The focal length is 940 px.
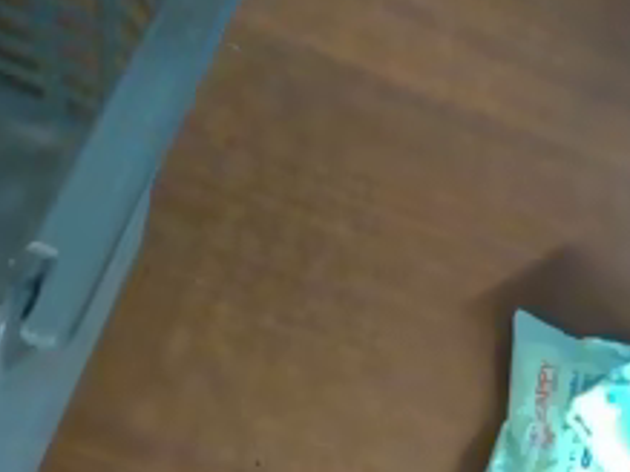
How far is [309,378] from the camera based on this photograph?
19.15 inches

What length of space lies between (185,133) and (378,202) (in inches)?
4.38

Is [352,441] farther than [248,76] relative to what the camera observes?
No

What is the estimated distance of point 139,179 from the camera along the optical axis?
0.717 ft

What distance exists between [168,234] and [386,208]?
0.119m

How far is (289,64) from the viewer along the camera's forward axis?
1.770ft

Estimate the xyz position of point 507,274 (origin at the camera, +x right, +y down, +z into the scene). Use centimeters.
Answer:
(10.8, 2.2, 51.6)

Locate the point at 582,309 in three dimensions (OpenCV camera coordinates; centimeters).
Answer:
(15.1, 4.1, 51.5)

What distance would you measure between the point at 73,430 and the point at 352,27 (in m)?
0.272

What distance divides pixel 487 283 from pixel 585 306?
0.190 feet

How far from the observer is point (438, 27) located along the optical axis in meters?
0.558

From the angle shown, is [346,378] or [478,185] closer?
[346,378]

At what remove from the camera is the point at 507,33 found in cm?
56.2

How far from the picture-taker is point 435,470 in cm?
47.9

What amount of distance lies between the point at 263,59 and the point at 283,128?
4.3 centimetres

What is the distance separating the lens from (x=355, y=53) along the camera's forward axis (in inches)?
21.49

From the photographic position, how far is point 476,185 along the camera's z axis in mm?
530

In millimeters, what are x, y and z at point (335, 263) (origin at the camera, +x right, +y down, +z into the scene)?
(12, 15, 507)

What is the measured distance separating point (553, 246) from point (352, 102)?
14.0 centimetres

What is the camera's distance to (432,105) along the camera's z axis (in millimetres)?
542
